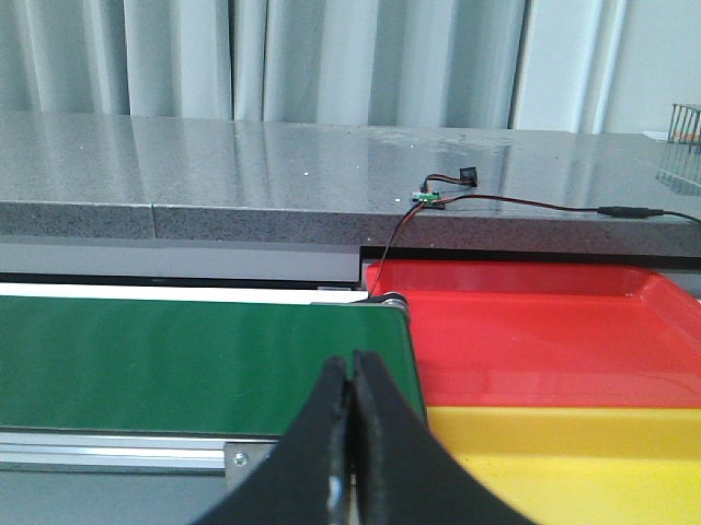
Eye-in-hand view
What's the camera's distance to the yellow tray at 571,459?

36.8 cm

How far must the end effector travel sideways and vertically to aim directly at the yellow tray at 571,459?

14.7 cm to the right, 19.2 cm down

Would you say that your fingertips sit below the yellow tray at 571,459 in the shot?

no

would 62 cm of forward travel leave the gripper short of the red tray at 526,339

no

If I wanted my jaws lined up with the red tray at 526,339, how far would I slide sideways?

16.5 cm to the right

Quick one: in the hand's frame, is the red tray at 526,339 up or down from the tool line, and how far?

19.1 cm down

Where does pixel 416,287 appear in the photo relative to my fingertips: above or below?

above

